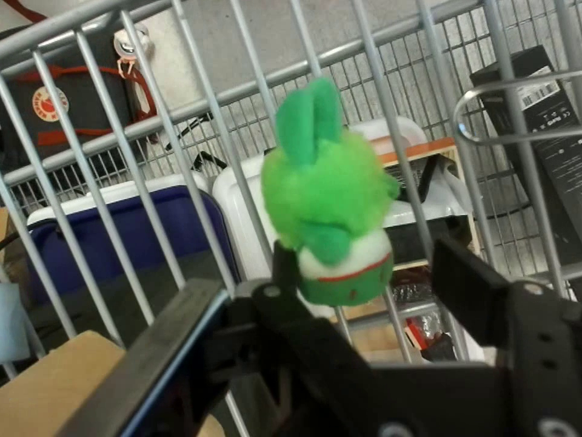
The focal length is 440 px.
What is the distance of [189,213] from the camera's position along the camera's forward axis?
0.607m

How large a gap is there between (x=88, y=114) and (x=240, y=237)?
478mm

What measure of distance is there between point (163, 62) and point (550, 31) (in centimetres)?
69.3

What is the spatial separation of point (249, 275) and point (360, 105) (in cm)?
35.6

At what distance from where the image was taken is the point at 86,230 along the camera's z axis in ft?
2.074

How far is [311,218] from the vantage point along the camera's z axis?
15.9cm

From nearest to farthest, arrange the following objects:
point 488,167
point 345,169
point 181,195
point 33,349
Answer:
point 345,169 → point 33,349 → point 181,195 → point 488,167

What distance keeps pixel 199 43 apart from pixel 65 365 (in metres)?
0.824

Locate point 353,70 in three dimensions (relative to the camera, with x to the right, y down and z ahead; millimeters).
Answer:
(105, -252, 756)

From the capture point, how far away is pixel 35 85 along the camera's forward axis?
0.847 metres

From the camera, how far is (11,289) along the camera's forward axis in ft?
0.644

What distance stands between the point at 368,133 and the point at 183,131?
0.467m

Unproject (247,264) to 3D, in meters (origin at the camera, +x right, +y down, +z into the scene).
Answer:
(-0.062, 0.065, 0.625)

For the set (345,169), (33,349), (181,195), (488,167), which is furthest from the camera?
(488,167)

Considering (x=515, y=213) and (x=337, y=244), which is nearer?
(x=337, y=244)

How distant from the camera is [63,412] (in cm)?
17.0

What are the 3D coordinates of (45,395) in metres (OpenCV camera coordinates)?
(-0.093, 0.067, 0.169)

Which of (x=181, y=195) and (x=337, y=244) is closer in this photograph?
(x=337, y=244)

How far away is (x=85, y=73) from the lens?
85.9 centimetres

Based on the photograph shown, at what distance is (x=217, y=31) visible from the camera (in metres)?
0.879

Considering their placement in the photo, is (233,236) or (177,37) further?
(177,37)

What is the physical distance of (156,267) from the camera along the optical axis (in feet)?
2.039

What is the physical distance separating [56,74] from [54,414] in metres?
0.831
